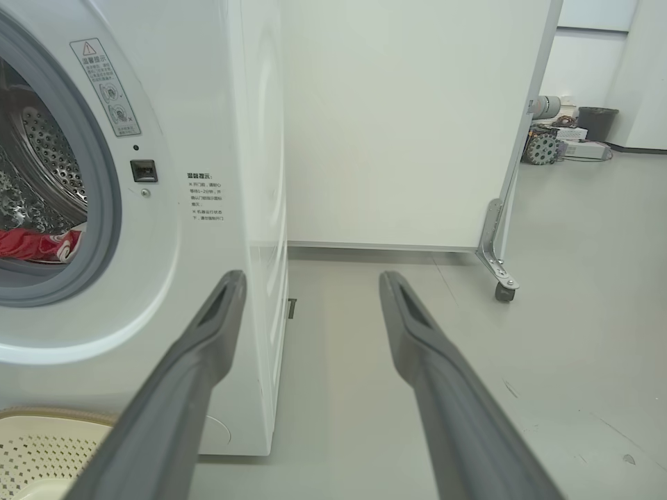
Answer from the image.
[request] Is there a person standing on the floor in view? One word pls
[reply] No
[request] Which is at less depth: the castor at <505, 292> or the dark bin at <597, 122>?
[reply] The castor.
[request] How far would I have to move to get from the dark bin at <597, 122> to point <650, 450> in a straight line?
[reply] 352.6 cm.
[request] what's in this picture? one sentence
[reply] A gripper's two grey fingers point toward a white front-load washer with red fabric in its drum, next to a white board on wheels, with a beige basket at lower left and some clutter in the back.
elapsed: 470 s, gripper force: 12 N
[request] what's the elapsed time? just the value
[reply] 470 s
[request] What's the distance to point <650, 450> from the camera position?
[reply] 55.7 cm.
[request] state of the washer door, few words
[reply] Open
